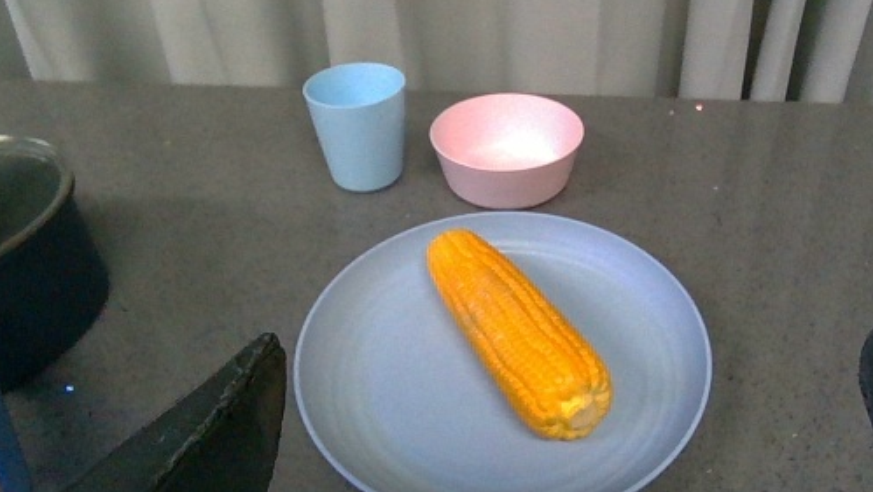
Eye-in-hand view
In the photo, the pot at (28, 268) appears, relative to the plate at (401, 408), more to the left.
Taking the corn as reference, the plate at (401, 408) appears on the left side in the photo.
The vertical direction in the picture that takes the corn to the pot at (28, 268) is up.
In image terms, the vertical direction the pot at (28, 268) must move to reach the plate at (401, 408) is down.
